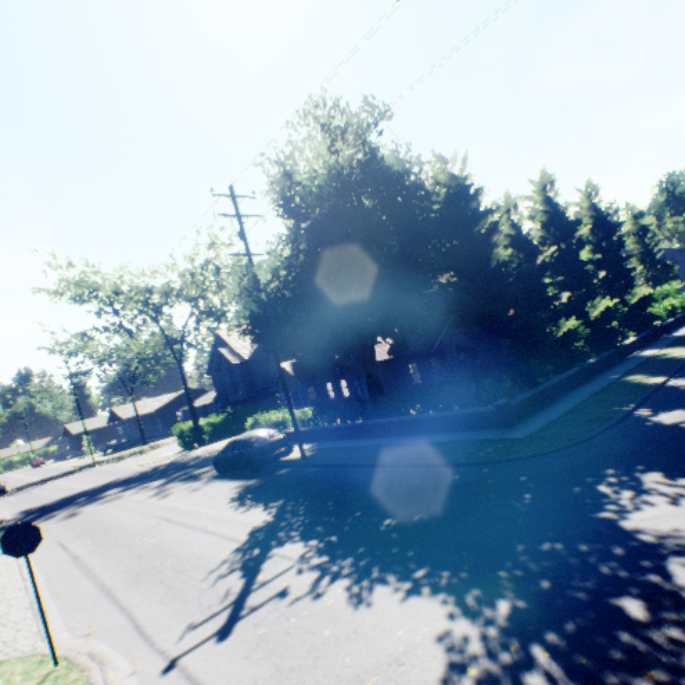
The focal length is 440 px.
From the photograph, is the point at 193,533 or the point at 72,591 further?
the point at 193,533

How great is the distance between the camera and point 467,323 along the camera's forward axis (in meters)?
17.3

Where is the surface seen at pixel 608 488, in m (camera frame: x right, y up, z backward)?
(4.96, -2.73, -7.80)

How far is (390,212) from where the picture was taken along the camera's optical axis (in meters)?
20.4

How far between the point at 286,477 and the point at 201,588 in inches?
319

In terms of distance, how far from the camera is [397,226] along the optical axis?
2056 cm

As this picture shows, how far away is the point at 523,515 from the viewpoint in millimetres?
7746

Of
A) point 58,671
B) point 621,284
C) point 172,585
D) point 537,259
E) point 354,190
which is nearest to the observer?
point 58,671

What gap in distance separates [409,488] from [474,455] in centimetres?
230

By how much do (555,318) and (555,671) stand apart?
18.0 metres

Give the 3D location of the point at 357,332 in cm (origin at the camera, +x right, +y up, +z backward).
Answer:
(71, 43, -1959)

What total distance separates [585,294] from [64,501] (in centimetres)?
3221

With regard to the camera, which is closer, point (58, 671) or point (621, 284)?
point (58, 671)

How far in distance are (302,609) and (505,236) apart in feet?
57.5

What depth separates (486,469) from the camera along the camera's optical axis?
35.9 ft

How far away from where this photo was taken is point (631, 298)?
2727cm

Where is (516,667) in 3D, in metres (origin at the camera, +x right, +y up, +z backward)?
(1.81, -3.37, -4.32)

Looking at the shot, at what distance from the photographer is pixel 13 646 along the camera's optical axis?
8.53 meters

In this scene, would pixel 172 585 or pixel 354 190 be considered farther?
pixel 354 190

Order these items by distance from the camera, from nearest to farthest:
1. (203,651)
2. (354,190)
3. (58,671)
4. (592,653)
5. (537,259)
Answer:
(592,653), (203,651), (58,671), (354,190), (537,259)

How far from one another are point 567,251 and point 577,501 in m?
18.4

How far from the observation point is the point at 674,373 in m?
15.8

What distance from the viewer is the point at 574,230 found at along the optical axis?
2255cm
